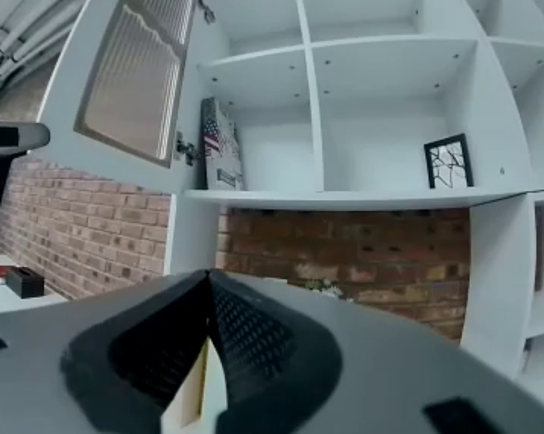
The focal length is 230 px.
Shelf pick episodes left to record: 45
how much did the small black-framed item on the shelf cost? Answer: I can't tell its price from a photo.
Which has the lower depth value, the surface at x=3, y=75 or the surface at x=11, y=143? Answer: surface at x=11, y=143
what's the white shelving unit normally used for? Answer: It's normally used for storing or displaying things like books and ornaments.
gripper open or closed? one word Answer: Closed
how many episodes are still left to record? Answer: 45 episodes
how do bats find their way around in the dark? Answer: Most bats use echolocation, making high-pitched calls and listening for the echoes.
